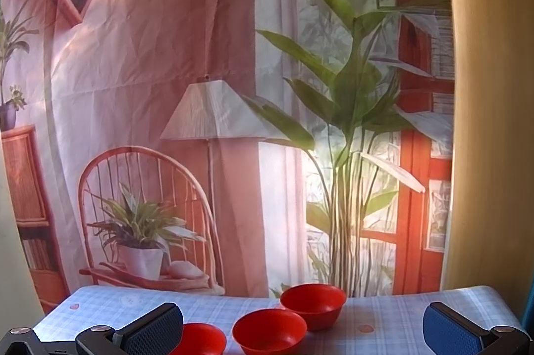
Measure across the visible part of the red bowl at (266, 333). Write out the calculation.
Actual span ≈ 11.6 cm
Edge pixels: (236, 342), (305, 323)
Span in pixels = √((305 - 236)² + (342 - 323)²) = 72 px
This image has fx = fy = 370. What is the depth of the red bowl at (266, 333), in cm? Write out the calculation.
Distance from the camera = focal length × actual span / span in pixels = 370 × 11.6 / 72 = 59.6 cm
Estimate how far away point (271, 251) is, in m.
0.84
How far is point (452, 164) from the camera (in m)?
0.71
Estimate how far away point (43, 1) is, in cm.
70.9
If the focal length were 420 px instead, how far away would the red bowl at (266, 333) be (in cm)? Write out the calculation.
Distance from the camera = focal length × actual span / span in pixels = 420 × 11.6 / 72 = 67.7 cm
